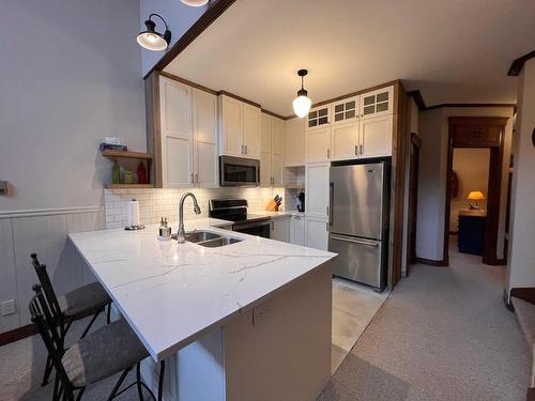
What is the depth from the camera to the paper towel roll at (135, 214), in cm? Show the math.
Edge pixels: (132, 198), (134, 226)
Real size parallel to the image plane ≈ 28.8 cm
Size in pixels = √((134 − 132)² + (226 − 198)²) = 28 px
Focal length ≈ 240 px
Depth = focal length × real size ÷ size in pixels = 240 × 28.8 ÷ 28 = 246.9 cm
